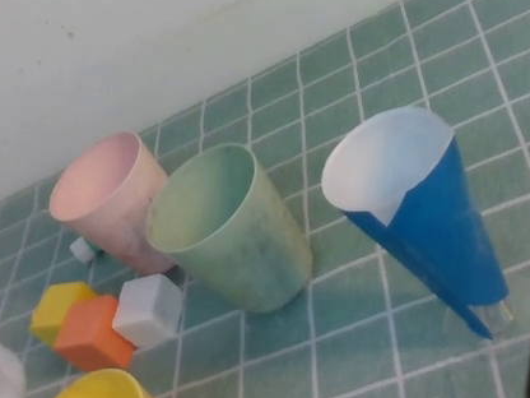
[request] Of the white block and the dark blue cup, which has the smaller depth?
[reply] The dark blue cup.
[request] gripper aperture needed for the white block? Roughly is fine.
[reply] About 0.04 meters.
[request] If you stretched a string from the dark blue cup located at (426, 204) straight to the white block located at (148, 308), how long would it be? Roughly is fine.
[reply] About 0.25 meters.
